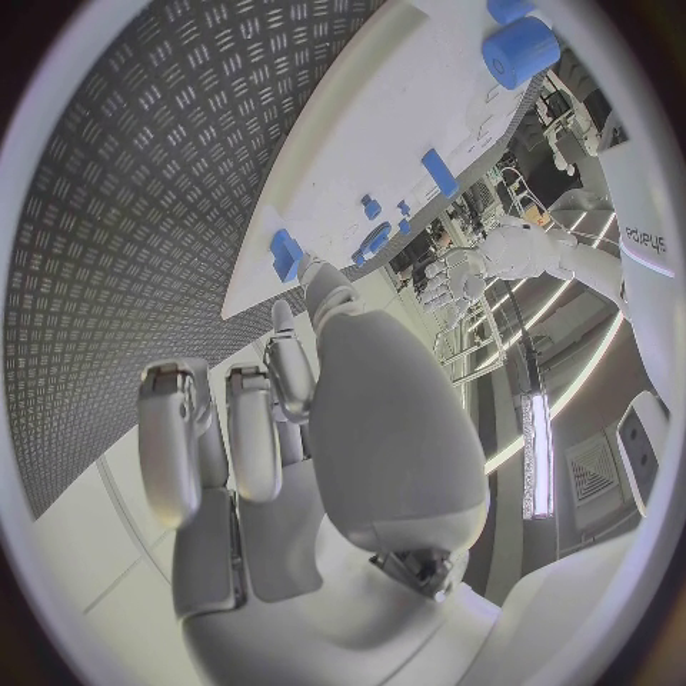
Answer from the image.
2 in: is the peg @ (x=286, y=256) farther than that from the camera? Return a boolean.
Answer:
True
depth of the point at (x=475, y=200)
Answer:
Seen from the camera, the point at (x=475, y=200) lies at a depth of 24.8 in.
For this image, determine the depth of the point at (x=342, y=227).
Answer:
The camera is separated from the point at (x=342, y=227) by 6.8 in.
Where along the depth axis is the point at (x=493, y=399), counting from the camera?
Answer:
The point at (x=493, y=399) has a depth from the camera of 99.8 in.
